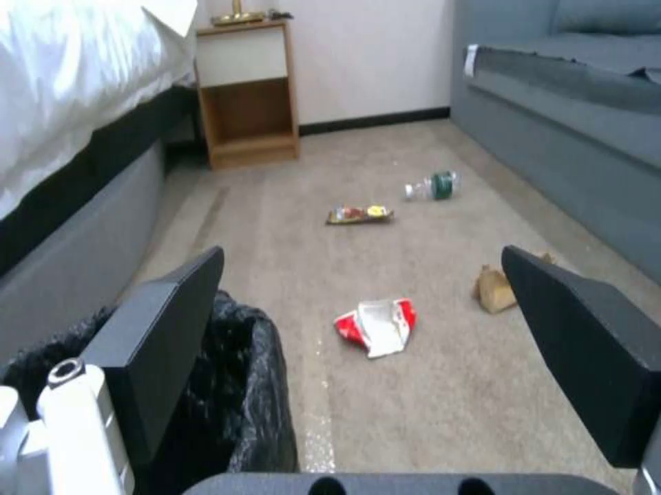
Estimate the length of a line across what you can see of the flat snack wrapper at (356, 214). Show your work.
Actual span: about 20.0 cm
Edge pixels: (328, 217), (393, 212)
Apparent span = sqrt((393 - 328)^2 + (217 - 212)^2) = 65 px
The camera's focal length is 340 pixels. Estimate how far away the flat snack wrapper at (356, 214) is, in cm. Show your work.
Distance = focal length * actual span / apparent span = 340 * 20.0 / 65 = 104.6 cm
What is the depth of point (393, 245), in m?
0.921
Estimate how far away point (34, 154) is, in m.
0.587
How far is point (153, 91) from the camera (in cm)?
105.3
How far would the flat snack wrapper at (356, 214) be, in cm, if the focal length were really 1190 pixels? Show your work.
Distance = focal length * actual span / apparent span = 1190 * 20.0 / 65 = 366.2 cm
